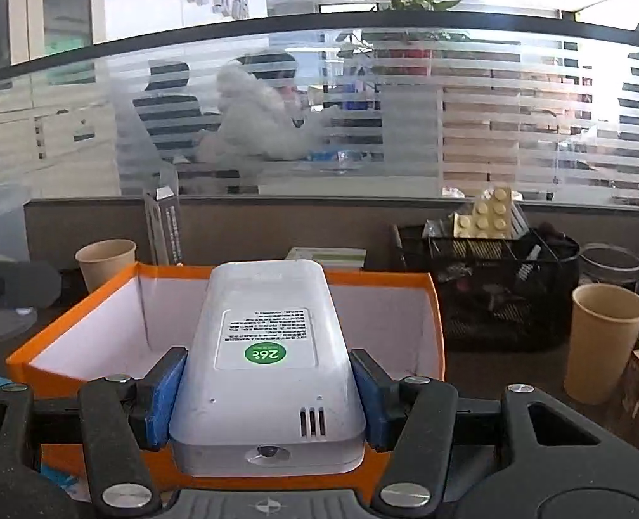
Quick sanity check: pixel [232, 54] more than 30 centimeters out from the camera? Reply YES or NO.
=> YES
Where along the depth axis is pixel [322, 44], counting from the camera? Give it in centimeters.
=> 50 centimeters
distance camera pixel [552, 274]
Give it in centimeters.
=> 44 centimeters
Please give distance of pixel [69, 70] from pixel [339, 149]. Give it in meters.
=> 0.40 meters
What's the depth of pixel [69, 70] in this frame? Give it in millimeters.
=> 559 millimeters
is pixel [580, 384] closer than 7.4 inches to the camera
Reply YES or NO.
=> NO
